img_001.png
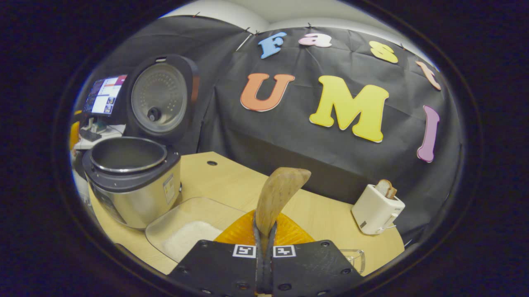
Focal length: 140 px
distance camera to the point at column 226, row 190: 440 millimetres
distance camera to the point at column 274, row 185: 100 millimetres
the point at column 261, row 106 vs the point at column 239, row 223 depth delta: 627 millimetres
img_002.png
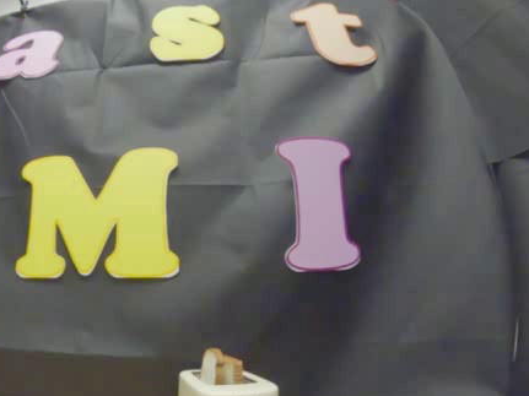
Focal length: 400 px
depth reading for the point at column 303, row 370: 722 millimetres
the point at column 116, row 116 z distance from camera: 879 millimetres
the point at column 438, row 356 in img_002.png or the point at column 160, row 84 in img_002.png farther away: the point at column 160, row 84 in img_002.png
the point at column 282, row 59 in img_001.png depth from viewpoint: 640 millimetres
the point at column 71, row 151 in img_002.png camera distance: 834 millimetres
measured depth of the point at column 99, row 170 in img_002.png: 817 millimetres
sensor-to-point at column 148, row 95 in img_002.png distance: 909 millimetres
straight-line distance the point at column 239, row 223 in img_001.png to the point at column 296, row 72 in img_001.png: 825 millimetres
